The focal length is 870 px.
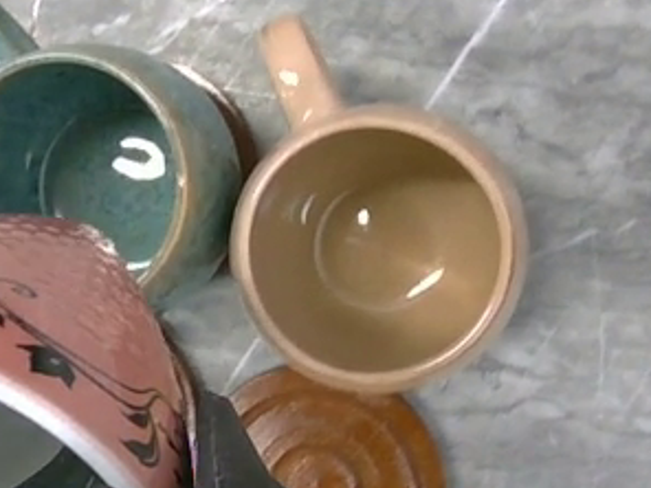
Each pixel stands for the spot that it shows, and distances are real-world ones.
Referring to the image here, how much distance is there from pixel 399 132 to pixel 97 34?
0.171 metres

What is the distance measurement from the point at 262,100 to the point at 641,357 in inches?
7.40

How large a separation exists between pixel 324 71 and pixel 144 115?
0.102 m

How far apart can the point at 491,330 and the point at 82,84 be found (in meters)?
0.176

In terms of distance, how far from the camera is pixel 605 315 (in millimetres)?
368

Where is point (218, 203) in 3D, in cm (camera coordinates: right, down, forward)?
(-3.8, -1.4, 30.6)

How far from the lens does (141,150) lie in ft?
1.196

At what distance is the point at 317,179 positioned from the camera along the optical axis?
317 millimetres

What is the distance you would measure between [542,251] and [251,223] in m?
0.142

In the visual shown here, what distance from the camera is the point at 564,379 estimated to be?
1.215ft

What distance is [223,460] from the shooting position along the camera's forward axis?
4.13 inches

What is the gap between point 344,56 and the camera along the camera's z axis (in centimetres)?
37.4

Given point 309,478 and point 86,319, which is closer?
point 86,319

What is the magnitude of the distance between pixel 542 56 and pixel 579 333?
0.113 metres

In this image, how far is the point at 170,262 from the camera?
0.953ft

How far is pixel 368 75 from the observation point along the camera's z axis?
0.373 m

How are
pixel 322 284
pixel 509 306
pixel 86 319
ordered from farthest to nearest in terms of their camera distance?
pixel 322 284 → pixel 509 306 → pixel 86 319

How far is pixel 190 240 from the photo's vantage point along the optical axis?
294 mm

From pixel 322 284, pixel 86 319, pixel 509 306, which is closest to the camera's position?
pixel 86 319

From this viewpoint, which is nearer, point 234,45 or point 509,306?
point 509,306

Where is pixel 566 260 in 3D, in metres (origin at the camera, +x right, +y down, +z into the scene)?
(0.096, 0.007, 0.369)

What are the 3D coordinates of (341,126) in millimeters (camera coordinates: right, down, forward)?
(4, -37, 279)

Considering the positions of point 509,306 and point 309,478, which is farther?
point 309,478
